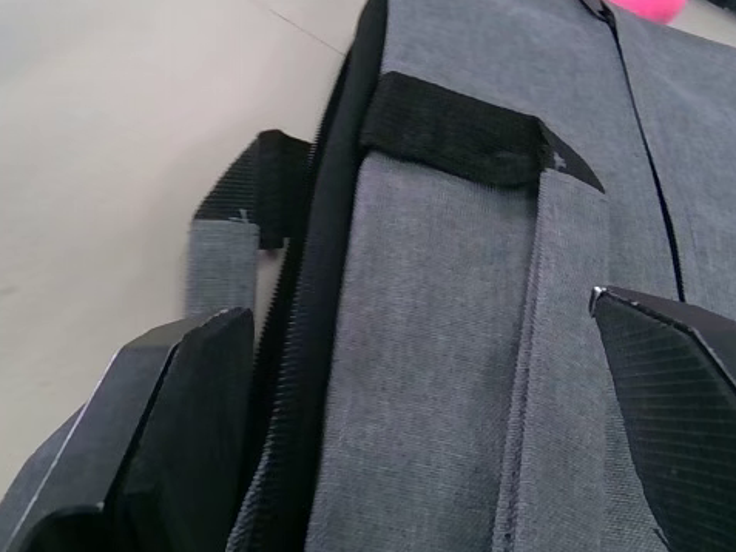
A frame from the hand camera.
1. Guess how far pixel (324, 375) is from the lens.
10.8 cm.
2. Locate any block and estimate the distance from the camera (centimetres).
I can't tell, because I don't see any block.
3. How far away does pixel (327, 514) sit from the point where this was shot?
9.7 cm.
